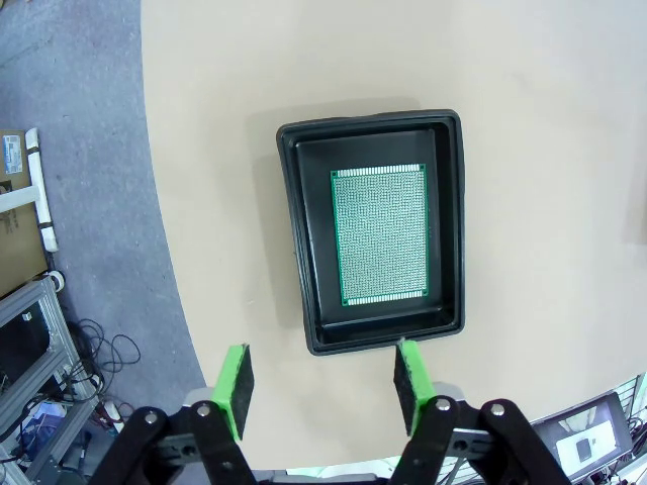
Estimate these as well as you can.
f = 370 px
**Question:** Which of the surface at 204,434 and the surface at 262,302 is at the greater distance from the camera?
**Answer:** the surface at 262,302

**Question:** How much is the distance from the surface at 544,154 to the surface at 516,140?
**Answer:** approximately 0.035 meters

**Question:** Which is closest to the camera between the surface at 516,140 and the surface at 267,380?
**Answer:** the surface at 516,140

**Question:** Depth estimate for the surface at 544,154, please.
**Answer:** approximately 0.290 meters

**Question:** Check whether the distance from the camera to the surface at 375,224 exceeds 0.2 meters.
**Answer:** yep

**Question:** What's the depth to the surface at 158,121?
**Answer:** approximately 0.269 meters

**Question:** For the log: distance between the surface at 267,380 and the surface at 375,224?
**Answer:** approximately 0.188 meters

